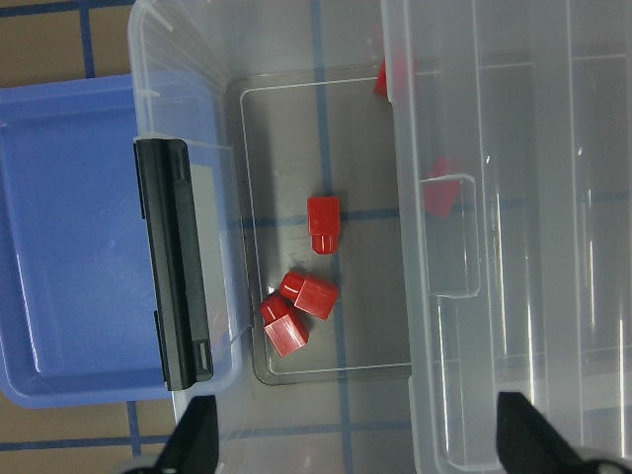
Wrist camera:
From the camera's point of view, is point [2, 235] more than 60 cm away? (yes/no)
No.
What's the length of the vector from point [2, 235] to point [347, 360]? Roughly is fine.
39 cm.
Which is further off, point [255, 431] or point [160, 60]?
Point [255, 431].
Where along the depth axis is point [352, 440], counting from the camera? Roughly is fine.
51 cm.
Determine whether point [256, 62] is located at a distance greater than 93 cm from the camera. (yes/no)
No.
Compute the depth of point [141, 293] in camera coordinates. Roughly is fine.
50 cm.
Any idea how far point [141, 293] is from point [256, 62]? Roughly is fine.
27 cm.
